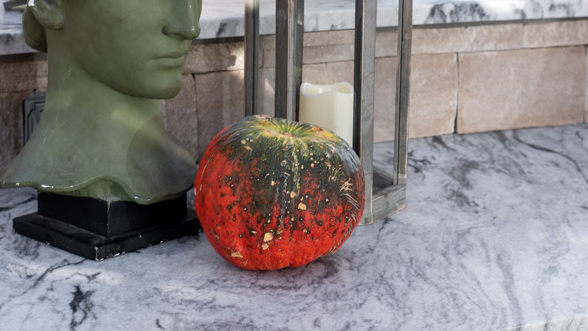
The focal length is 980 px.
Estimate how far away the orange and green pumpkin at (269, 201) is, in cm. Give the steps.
Endpoints: (193, 192), (364, 192)
True size: about 19.8 cm
Size in pixels = 364 - 193 = 171 px
Distance from the camera = focal length * true size / size in pixels = 980 * 19.8 / 171 = 113.5 cm
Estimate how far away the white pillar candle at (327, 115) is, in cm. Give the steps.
Endpoints: (349, 83), (349, 145)
True size: about 8.6 cm
Size in pixels = 145 - 83 = 62 px
Distance from the camera = focal length * true size / size in pixels = 980 * 8.6 / 62 = 135.9 cm
